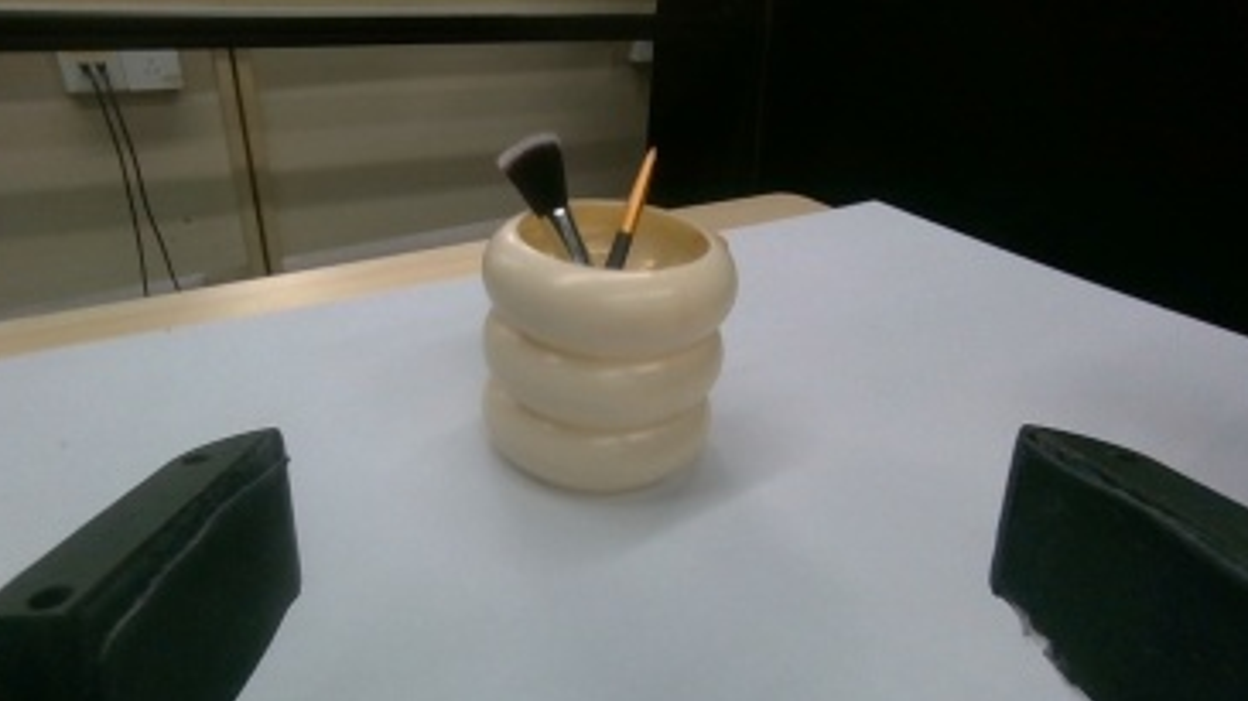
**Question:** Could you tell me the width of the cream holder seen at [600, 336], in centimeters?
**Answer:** about 9.5cm

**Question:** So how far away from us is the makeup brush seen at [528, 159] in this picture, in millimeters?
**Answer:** about 297mm

